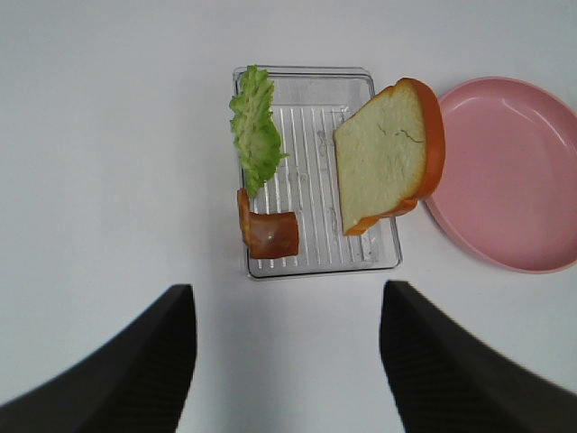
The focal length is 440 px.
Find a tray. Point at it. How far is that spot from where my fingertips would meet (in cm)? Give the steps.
Where the fingertips would meet: pixel (286, 313), depth ≈ 12.1 cm
Tray: pixel (315, 99), depth ≈ 45.7 cm
Ahead = object depth - fingertip depth = 45.7 - 12.1 = 33.6 cm
Right of the fingertips ≈ 3.0 cm
Down from the fingertips ≈ -13.2 cm
Straight-line distance = √(ahead² + right² + down²) = √(33.6² + 3.0² + (-13.2)²) = 36.2 cm
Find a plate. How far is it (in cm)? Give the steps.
Location: (503, 200)
Edge pixels: (501, 78), (501, 265)
Size in pixels = 265 - 78 = 187 px
Physical size ≈ 20.0 cm
Depth = focal length · physical size / size in pixels = 440 · 20.0 / 187 = 47.1 cm
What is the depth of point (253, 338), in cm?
38.2
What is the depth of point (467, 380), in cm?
7.3
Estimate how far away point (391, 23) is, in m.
0.51
